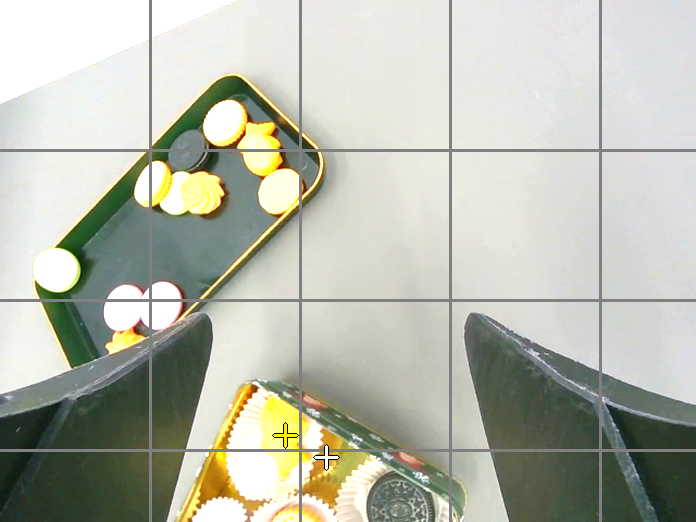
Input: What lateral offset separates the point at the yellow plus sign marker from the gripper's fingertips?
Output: The left/right displacement of the point at the yellow plus sign marker relative to the tool tip is 1.7 in to the left.
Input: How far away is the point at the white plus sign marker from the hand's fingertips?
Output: From the end effector fingertips to the point at the white plus sign marker it is 8.0 in.
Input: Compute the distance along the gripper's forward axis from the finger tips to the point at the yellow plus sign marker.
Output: Projected onto the approach axis, the distance from the fingertips to the point at the yellow plus sign marker comes to 1.0 in.
